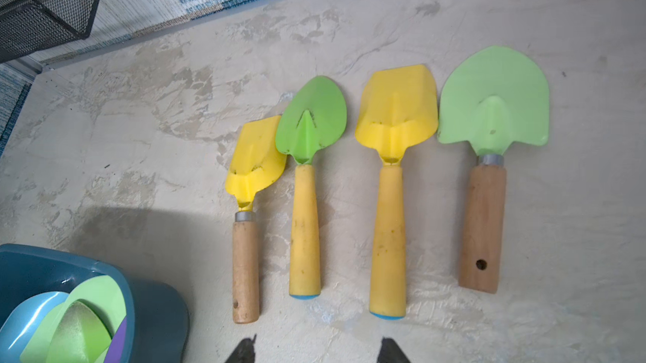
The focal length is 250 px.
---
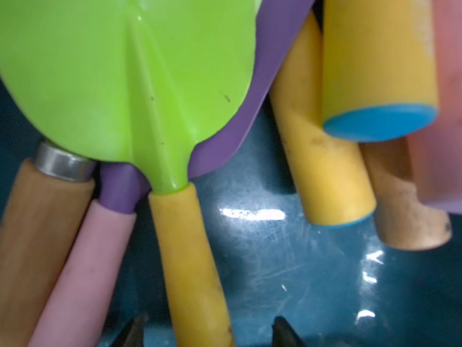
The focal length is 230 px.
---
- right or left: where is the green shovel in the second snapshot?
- left
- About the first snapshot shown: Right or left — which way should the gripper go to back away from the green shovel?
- left
